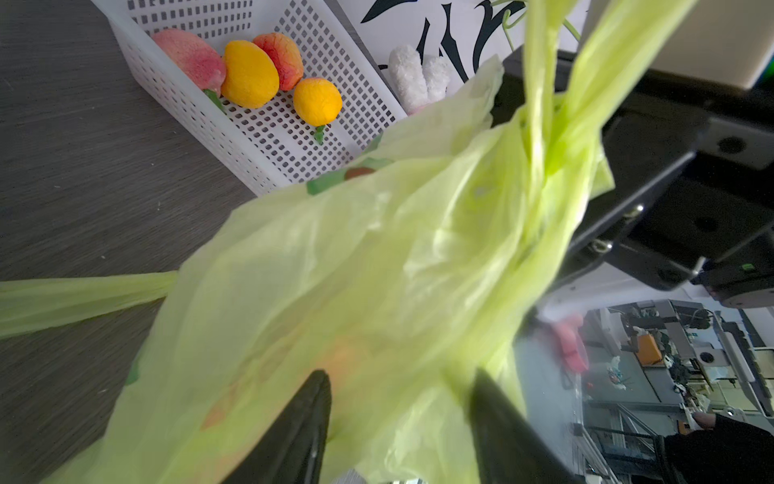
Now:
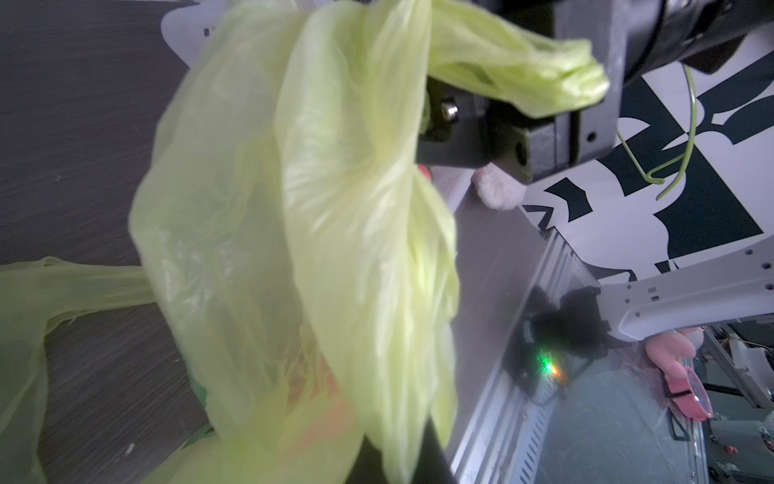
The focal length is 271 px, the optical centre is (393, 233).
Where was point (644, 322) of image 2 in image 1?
[563, 306]
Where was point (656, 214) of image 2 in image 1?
hidden
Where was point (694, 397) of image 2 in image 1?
[578, 355]
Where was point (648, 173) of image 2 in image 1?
hidden
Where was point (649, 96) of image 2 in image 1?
hidden
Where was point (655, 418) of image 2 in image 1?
[553, 374]
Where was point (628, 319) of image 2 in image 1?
[551, 305]
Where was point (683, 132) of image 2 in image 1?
hidden
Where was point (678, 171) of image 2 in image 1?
hidden
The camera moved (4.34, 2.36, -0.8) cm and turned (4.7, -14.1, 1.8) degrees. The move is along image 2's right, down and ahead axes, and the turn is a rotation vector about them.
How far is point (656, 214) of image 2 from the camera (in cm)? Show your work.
In image 1: hidden, so can't triangulate
Estimated depth: about 57.1 cm
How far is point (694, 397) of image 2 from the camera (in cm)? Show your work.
In image 1: (578, 355)
Lens distortion: small, but non-square pixels can throw off triangulation
Estimated depth: about 62.6 cm
